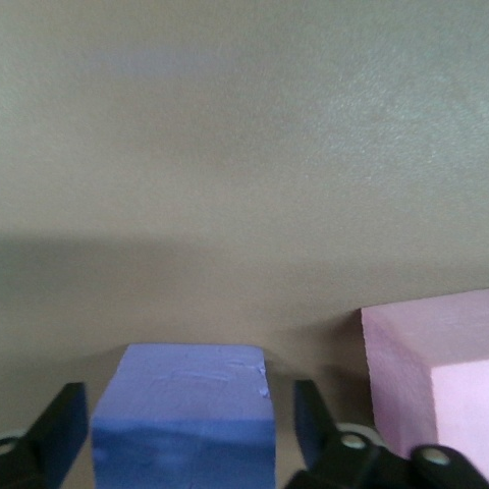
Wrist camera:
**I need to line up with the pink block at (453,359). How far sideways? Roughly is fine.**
Probably 8 cm right.

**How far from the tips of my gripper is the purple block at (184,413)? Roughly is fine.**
roughly 3 cm

